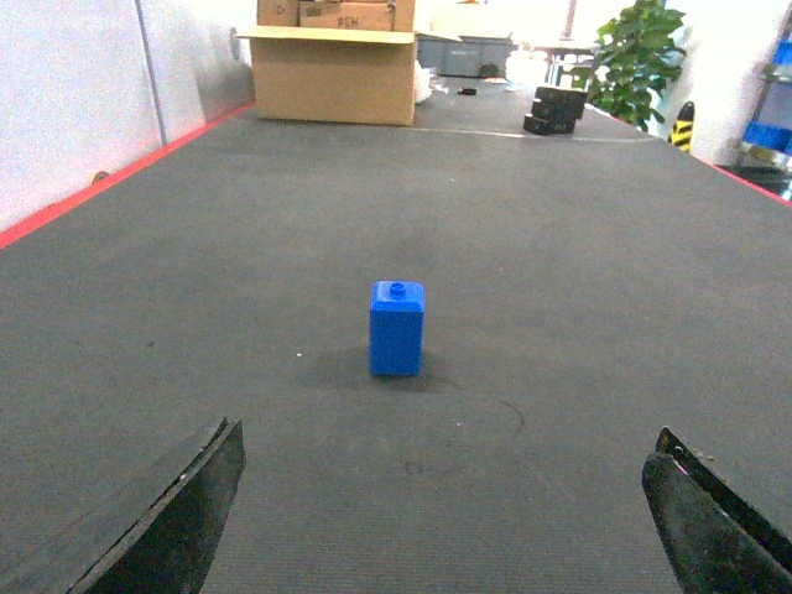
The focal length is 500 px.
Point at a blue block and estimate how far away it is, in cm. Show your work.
Pixel: (399, 329)
Edges: (397, 281), (397, 375)
Size in pixels = 375 - 281 = 94 px
Physical size ≈ 8.4 cm
Distance from the camera = focal length * physical size / size in pixels = 500 * 8.4 / 94 = 44.7 cm
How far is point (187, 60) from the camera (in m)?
1.293
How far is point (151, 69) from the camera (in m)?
1.109
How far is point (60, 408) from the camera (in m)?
0.401
